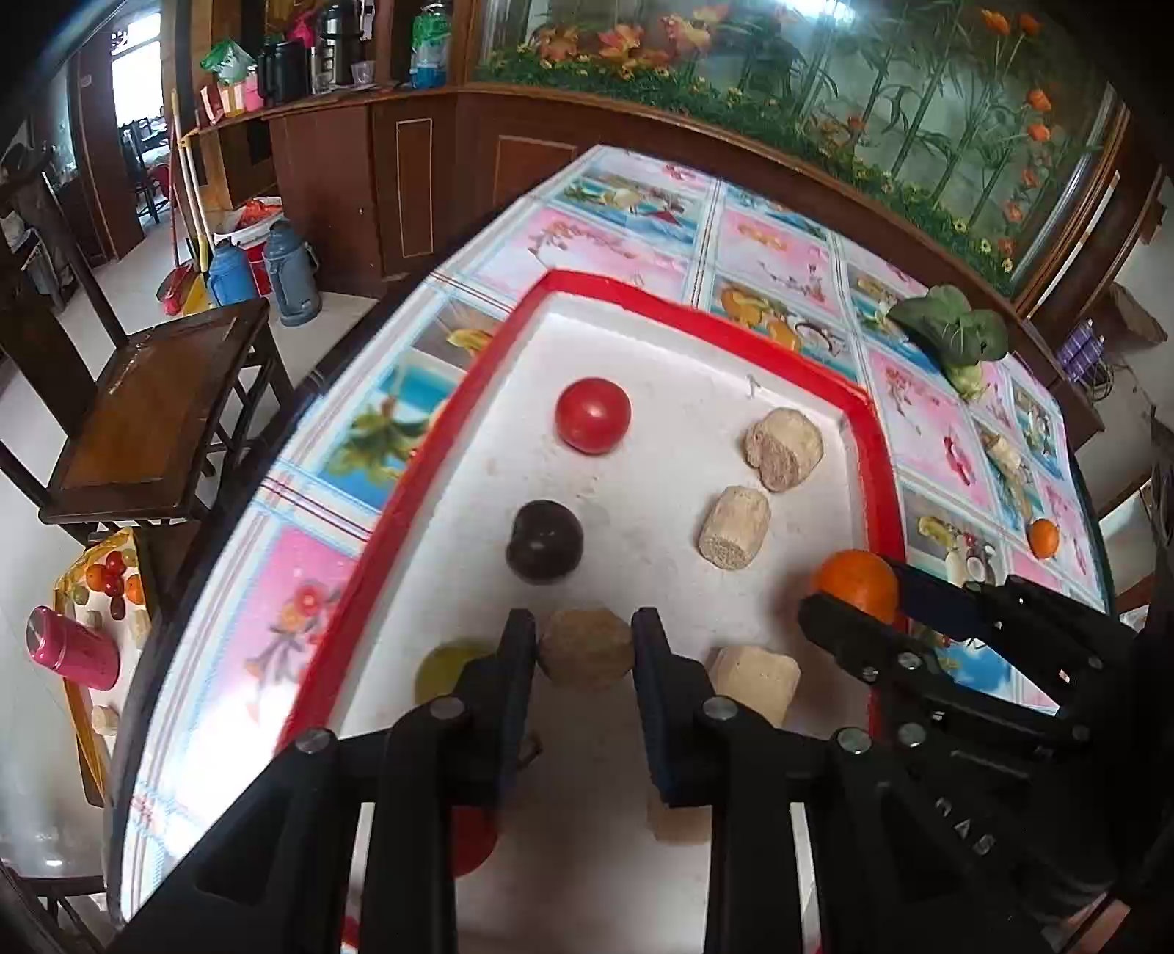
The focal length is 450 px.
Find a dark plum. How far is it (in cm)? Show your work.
Pixel: (545, 542)
Endpoints: (535, 584), (557, 502)
Span in pixels = sqrt((557 - 535)**2 + (584 - 502)**2) = 85 px
Real span ~ 2.9 cm
Depth = focal length * real span / span in pixels = 450 * 2.9 / 85 = 15.4 cm
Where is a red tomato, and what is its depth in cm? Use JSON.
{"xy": [593, 415], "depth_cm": 17.2}
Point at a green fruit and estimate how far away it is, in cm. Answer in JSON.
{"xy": [448, 665], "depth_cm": 11.8}
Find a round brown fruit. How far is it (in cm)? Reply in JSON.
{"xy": [588, 646], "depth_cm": 10.6}
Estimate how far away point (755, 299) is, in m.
0.29
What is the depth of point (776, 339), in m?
0.27
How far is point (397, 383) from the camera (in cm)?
18.6
